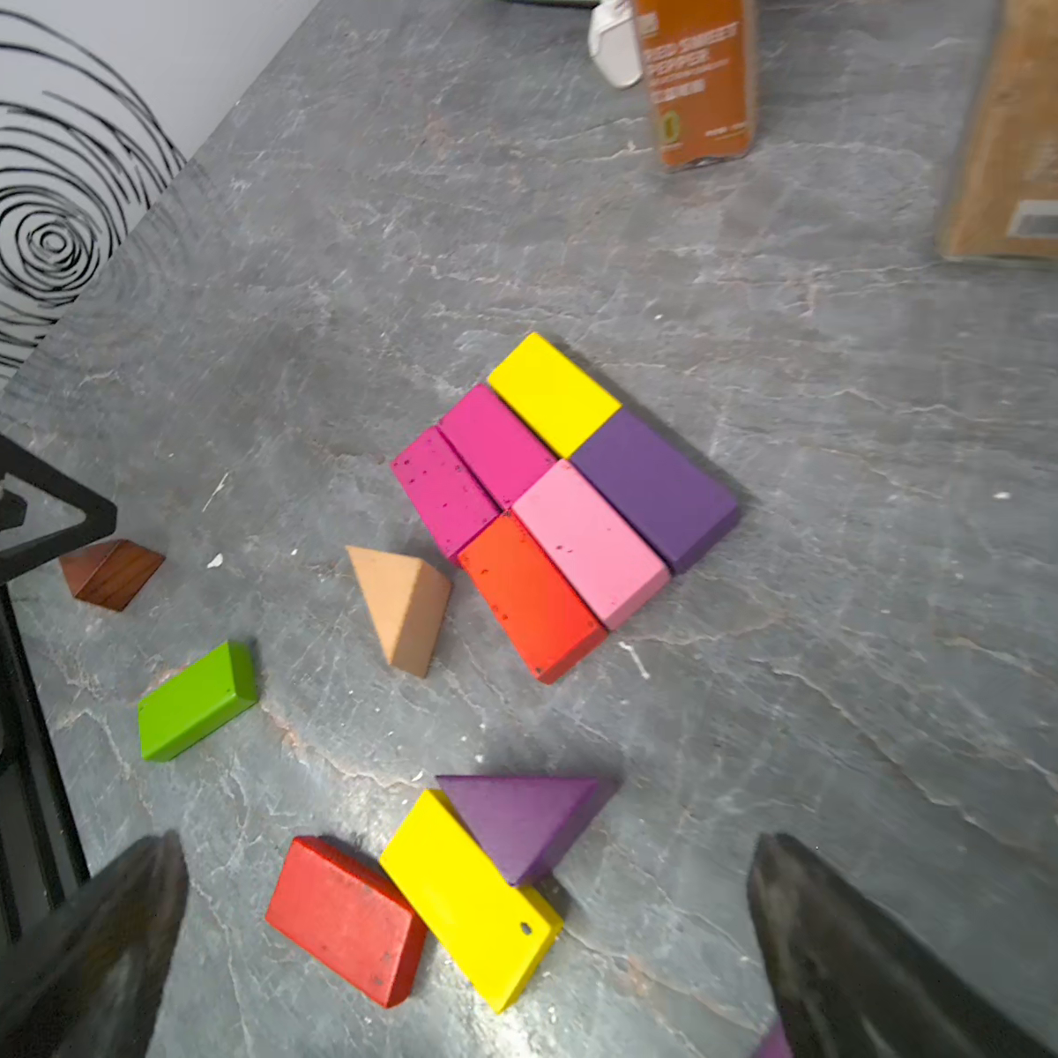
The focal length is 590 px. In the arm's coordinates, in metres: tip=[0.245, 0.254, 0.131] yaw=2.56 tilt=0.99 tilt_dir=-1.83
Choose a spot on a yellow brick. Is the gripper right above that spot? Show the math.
Yellow brick: at (493, 923)
Spot straight below the gripper: (630, 851)
Error right in the picture ≈ -0.042 m
Error up in the picture ≈ -0.019 m
Picture right, in the arm's axes = (cos(yaw), sin(yaw)) = (cos(2.56), sin(2.56)) = (-0.836, 0.549)
Picture up, in the arm's axes = (-sin(yaw), cos(yaw)) = (-0.549, -0.836)
Move = error right × picture right + error up × picture up = -0.042 × (-0.836, 0.549) + (-0.019) × (-0.549, -0.836) = (0.046, -0.007) m
Target = tip + move = (0.245, 0.254) + (0.046, -0.007) = (0.291, 0.247) m
Length of the move = √(0.046² + (-0.007)²) = 0.047 m
Lined up (within 0.02 m)? 0.047 ≥ 0.02, so no
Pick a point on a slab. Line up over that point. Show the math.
Slab: at (616, 575)
Spot straight below the gripper: (630, 851)
Error right in the picture ≈ 0.009 m, after correcting for the viewing angle (in raw pixels, the point is left of the landing spot)
Error up in the picture ≈ 0.083 m
Picture right, in the arm's axes = (cos(yaw), sin(yaw)) = (cos(2.56), sin(2.56)) = (-0.836, 0.549)
Picture up, in the arm's axes = (-sin(yaw), cos(yaw)) = (-0.549, -0.836)
Move = error right × picture right + error up × picture up = 0.009 × (-0.836, 0.549) + 0.083 × (-0.549, -0.836) = (-0.053, -0.064) m
Target = tip + move = (0.245, 0.254) + (-0.053, -0.064) = (0.192, 0.190) m
Length of the move = √((-0.053)² + (-0.064)²) = 0.083 m
Lined up already (within 0.02 m)? 0.083 ≥ 0.02, so no
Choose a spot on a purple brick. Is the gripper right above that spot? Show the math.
Purple brick: at (674, 504)
Spot straight below the gripper: (630, 851)
Error right in the picture ≈ 0.031 m
Error up in the picture ≈ 0.105 m
Picture right, in the arm's axes = (cos(yaw), sin(yaw)) = (cos(2.56), sin(2.56)) = (-0.836, 0.549)
Picture up, in the arm's axes = (-sin(yaw), cos(yaw)) = (-0.549, -0.836)
Move = error right × picture right + error up × picture up = 0.031 × (-0.836, 0.549) + 0.105 × (-0.549, -0.836) = (-0.084, -0.071) m
Target = tip + move = (0.245, 0.254) + (-0.084, -0.071) = (0.161, 0.183) m
Length of the move = √((-0.084)² + (-0.071)²) = 0.110 m
Lined up (within 0.02 m)? 0.110 ≥ 0.02, so no
